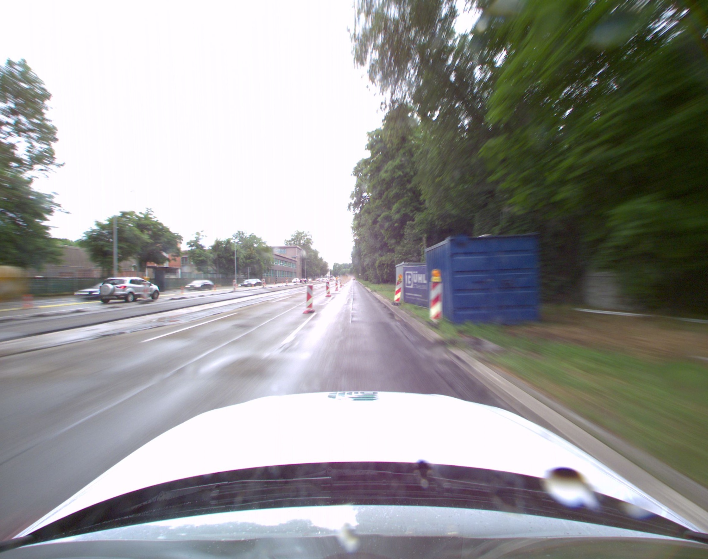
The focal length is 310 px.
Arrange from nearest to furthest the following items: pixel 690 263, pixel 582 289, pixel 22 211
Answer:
pixel 690 263 < pixel 582 289 < pixel 22 211

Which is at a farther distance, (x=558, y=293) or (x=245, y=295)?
(x=245, y=295)

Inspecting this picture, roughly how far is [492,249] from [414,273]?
19.8 ft

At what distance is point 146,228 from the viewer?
4048 cm

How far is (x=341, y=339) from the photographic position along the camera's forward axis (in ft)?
24.7

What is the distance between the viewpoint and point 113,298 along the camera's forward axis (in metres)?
18.1

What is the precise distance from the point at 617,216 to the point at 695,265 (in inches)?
103

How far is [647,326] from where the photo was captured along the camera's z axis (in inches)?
266

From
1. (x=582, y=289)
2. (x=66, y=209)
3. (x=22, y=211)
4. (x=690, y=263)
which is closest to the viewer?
(x=690, y=263)

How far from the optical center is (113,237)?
33.5m

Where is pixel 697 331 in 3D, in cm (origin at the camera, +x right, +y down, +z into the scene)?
(658, 98, 604)

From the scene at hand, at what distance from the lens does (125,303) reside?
59.8 ft

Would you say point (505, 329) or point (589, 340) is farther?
point (505, 329)

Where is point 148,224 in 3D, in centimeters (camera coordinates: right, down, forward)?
(-2611, -684, 3836)

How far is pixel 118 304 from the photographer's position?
56.5 feet

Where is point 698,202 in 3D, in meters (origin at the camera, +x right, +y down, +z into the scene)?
(8.16, -1.80, 7.41)

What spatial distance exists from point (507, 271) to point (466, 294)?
128 centimetres

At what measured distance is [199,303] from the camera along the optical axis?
59.2 ft

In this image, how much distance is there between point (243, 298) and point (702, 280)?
22844mm

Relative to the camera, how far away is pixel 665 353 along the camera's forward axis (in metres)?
5.12

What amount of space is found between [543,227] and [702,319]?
18.8 ft

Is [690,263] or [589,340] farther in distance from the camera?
[690,263]

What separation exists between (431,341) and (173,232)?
44.7 meters
